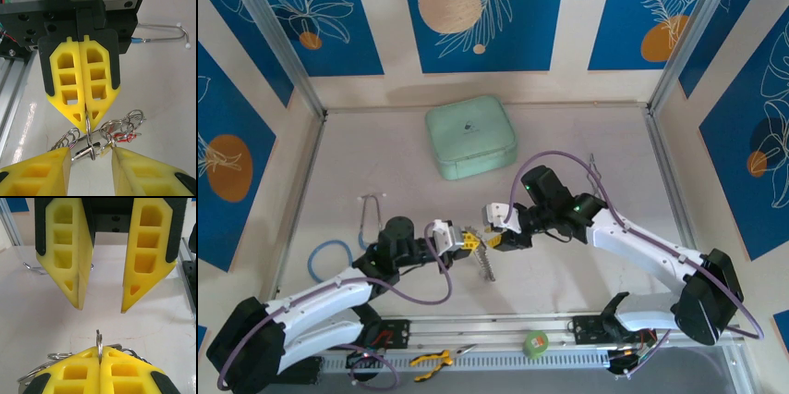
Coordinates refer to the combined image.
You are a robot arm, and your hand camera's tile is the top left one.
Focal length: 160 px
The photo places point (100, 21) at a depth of 10.5 cm.
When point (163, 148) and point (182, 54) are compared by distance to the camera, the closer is point (163, 148).
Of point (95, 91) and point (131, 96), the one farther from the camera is point (131, 96).
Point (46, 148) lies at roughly 26.1 cm from the camera.
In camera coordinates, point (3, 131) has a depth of 26.5 cm.
